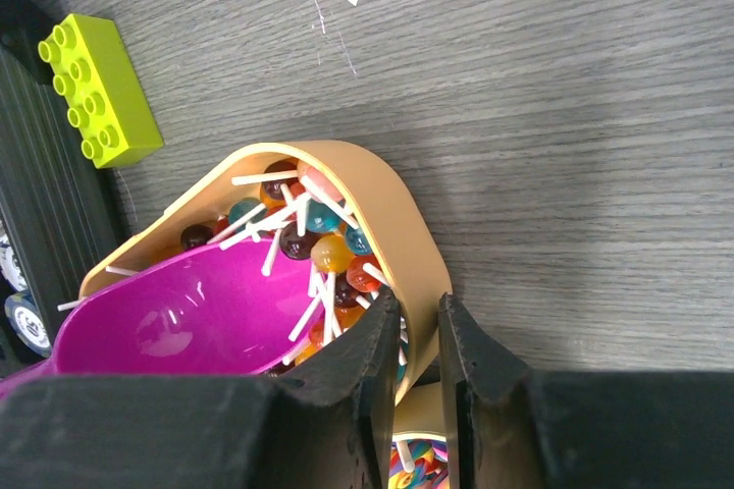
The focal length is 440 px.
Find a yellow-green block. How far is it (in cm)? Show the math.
Location: (82, 50)
Opposite edges: (68, 103), (135, 74)
Span in the image = √((135 − 68)² + (103 − 74)²) = 73 px
Actual span ≈ 3.5 cm
Depth = focal length × actual span ÷ span in the image = 440 × 3.5 ÷ 73 = 21.1 cm
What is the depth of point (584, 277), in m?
0.15
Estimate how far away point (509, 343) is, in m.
0.17
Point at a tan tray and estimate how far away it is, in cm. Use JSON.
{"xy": [370, 185], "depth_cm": 13.9}
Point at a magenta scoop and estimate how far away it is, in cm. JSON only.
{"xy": [199, 316], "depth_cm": 19.7}
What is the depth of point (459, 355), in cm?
9.1
